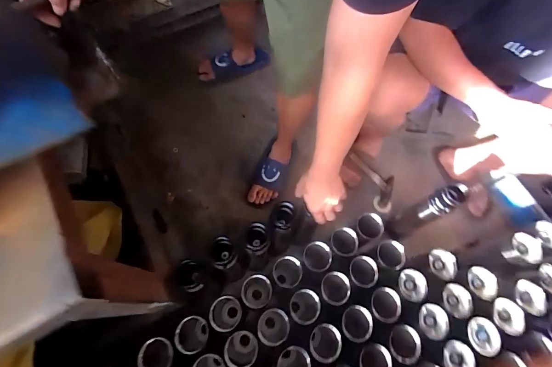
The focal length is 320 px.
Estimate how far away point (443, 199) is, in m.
0.756
